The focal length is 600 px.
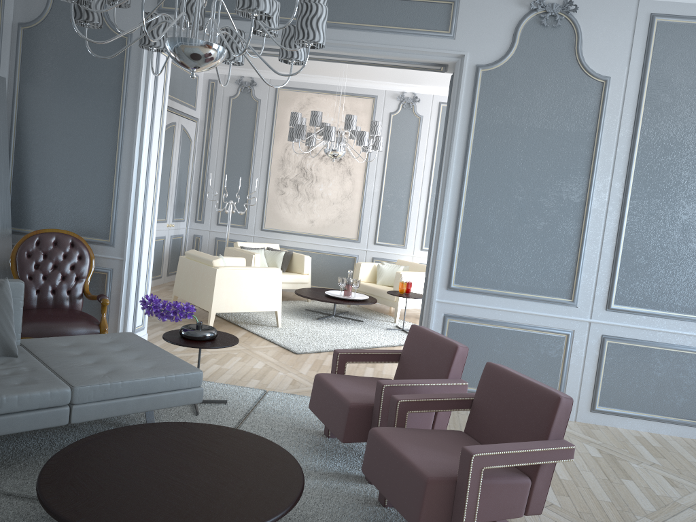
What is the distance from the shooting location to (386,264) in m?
7.12

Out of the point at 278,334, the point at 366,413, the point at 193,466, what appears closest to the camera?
the point at 193,466

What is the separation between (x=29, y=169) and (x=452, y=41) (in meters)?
2.99

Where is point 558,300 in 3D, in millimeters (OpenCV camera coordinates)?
(1337, 320, 3831)

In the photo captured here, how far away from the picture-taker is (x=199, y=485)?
200cm

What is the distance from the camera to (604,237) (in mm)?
3787

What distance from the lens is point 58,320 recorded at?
3627 millimetres

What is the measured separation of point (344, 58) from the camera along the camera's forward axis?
4.07m

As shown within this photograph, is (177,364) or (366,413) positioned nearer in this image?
(366,413)

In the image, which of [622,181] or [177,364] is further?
[622,181]

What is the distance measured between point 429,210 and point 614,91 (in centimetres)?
386

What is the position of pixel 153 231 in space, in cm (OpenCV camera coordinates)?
(-141, -14, 437)

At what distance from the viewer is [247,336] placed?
201 inches

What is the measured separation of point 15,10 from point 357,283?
12.3 feet

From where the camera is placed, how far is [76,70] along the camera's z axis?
4099 millimetres

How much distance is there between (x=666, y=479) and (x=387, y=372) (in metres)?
1.97

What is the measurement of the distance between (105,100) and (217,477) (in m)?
2.96

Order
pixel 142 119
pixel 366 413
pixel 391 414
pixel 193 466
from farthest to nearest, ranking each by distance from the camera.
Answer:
1. pixel 142 119
2. pixel 366 413
3. pixel 391 414
4. pixel 193 466

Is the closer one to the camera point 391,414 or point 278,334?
point 391,414

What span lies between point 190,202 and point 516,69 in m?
5.11

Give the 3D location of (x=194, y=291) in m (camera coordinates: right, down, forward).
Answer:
(-1.37, 0.37, 5.40)

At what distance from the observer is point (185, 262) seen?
5.61 metres

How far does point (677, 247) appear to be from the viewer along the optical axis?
3.75m
